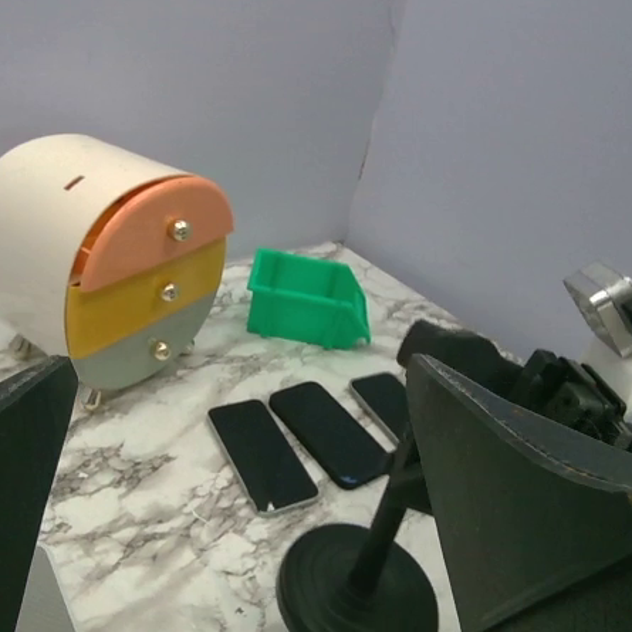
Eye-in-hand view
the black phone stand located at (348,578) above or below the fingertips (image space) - below
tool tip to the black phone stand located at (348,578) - 28.6 centimeters
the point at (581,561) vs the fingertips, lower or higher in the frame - lower
